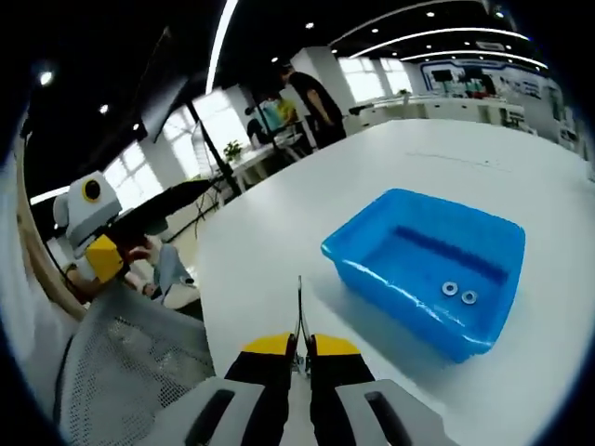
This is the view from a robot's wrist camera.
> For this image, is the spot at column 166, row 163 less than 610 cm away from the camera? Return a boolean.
True
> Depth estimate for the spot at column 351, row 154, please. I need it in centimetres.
57.0 cm.
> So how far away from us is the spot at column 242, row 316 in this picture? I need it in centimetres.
22.4 cm.
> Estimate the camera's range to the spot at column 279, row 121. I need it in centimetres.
156.4 cm.
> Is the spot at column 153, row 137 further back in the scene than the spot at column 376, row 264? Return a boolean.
True
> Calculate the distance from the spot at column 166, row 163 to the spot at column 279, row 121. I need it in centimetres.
313.7 cm.
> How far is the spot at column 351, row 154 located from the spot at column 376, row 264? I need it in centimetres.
48.0 cm.
